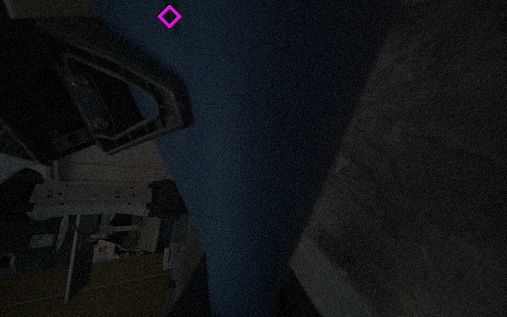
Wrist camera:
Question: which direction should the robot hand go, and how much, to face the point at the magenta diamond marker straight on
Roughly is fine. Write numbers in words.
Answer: left by one inch / up by four inches

